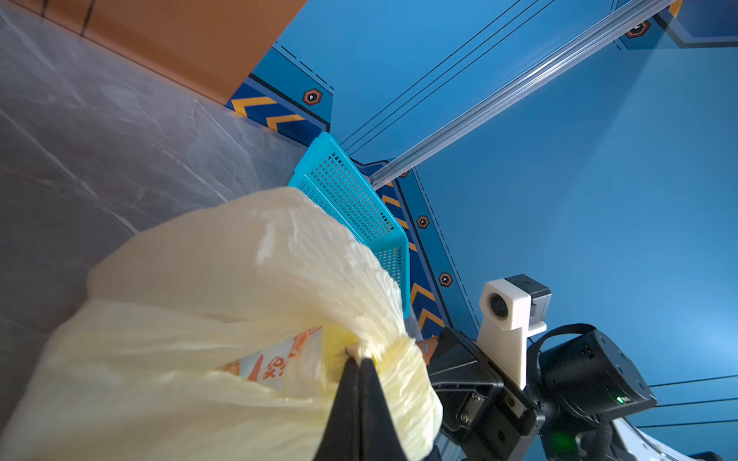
Estimate the real-world distance between the surface at column 320, row 101 and the surface at column 399, row 432. Reply in plain English.
Answer:
Between the surface at column 320, row 101 and the surface at column 399, row 432, the distance is 24.8 inches.
Need depth of the surface at column 532, row 248 from the camera. Reply in plain English.
Answer:
The distance from the camera to the surface at column 532, row 248 comes out to 28.7 inches.
In this picture, how far from the camera is the surface at column 478, row 183? Reply in plain English.
Answer:
In camera coordinates, the surface at column 478, row 183 has a depth of 32.2 inches.
Next: the surface at column 399, row 432 or the surface at column 449, row 81, which is closer to the camera? Reply in plain English.
Answer:
Between the surface at column 399, row 432 and the surface at column 449, row 81, the one closer to the camera is the surface at column 399, row 432.
What depth would a depth sensor at the camera report for the surface at column 563, row 370? Reply in plain English.
Answer:
The z-distance from the camera to the surface at column 563, row 370 is 9.5 inches.
